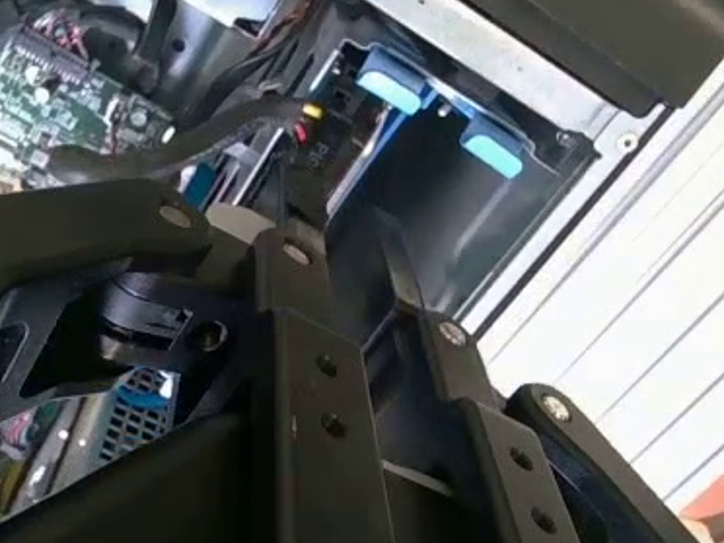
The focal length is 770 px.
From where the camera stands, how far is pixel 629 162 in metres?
0.191

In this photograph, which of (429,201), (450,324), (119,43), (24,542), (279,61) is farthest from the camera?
(119,43)

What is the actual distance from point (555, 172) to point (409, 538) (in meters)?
0.144

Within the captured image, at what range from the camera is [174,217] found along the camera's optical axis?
0.354 ft

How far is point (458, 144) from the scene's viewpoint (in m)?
0.281

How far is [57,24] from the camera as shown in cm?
29.8

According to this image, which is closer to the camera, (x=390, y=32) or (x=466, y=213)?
(x=390, y=32)

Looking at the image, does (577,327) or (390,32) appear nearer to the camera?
(390,32)

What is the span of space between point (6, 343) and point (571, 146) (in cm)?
15.3

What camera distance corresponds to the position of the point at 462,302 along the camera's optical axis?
22.4 cm

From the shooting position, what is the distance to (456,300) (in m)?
0.230

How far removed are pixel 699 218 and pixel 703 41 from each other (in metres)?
0.237

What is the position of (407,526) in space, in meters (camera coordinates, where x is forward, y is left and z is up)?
(0.084, -0.005, -0.028)

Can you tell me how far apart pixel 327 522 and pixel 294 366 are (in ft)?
0.073

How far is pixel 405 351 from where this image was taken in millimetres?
123

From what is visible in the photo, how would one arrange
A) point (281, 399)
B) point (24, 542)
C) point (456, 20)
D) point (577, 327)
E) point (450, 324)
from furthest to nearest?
point (577, 327)
point (456, 20)
point (450, 324)
point (281, 399)
point (24, 542)

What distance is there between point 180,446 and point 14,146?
29.0 cm

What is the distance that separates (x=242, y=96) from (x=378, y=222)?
0.113 m

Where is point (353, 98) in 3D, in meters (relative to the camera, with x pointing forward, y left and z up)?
(0.198, 0.002, 0.045)

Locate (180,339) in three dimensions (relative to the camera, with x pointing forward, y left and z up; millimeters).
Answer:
(106, 25, -9)

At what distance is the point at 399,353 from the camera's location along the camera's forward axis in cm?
12.4

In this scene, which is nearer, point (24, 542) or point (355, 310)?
point (24, 542)

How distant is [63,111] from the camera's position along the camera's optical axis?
32.0 cm
